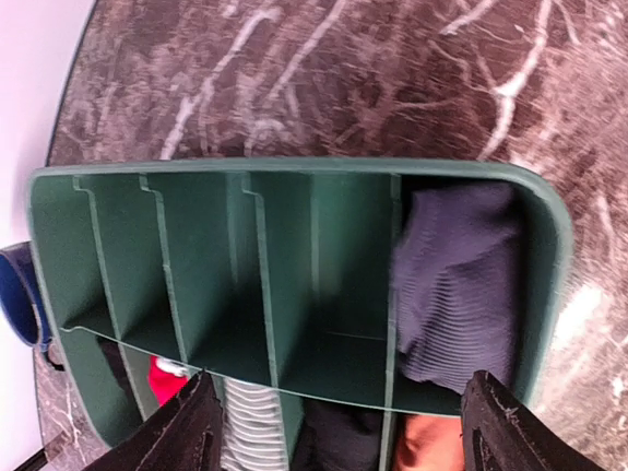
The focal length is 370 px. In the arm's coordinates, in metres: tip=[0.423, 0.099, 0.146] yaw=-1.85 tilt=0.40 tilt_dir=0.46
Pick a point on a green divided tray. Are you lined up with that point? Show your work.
Green divided tray: at (241, 269)
Spot straight below the gripper: (382, 320)
Offset right in the picture: about -0.106 m
Offset up in the picture: about -0.003 m
Picture right, in the arm's axes = (cos(yaw), sin(yaw)) = (cos(-1.85), sin(-1.85)) = (-0.276, -0.961)
Picture up, in the arm's axes = (-sin(yaw), cos(yaw)) = (0.961, -0.276)
Move = offset right * picture right + offset up * picture up = -0.106 * (-0.276, -0.961) + (-0.003) * (0.961, -0.276) = (0.026, 0.103) m
Goal = tip + move = (0.423, 0.099) + (0.026, 0.103) = (0.449, 0.202) m
Distance to move = sqrt(0.026^2 + 0.103^2) = 0.106 m
Lined up (within 0.02 m)? 0.106 >= 0.02, so no
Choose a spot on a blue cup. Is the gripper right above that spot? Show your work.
Blue cup: at (20, 297)
Spot straight below the gripper: (382, 320)
Offset right in the picture: about -0.329 m
Offset up in the picture: about -0.042 m (as if seen from straight overhead; perspective puts the point's pixel above the landing spot)
Picture right, in the arm's axes = (cos(yaw), sin(yaw)) = (cos(-1.85), sin(-1.85)) = (-0.276, -0.961)
Picture up, in the arm's axes = (-sin(yaw), cos(yaw)) = (0.961, -0.276)
Move = offset right * picture right + offset up * picture up = -0.329 * (-0.276, -0.961) + (-0.042) * (0.961, -0.276) = (0.050, 0.328) m
Goal = tip + move = (0.423, 0.099) + (0.050, 0.328) = (0.473, 0.427) m
Distance to move = sqrt(0.050^2 + 0.328^2) = 0.332 m
Lined up (within 0.02 m)? 0.332 >= 0.02, so no
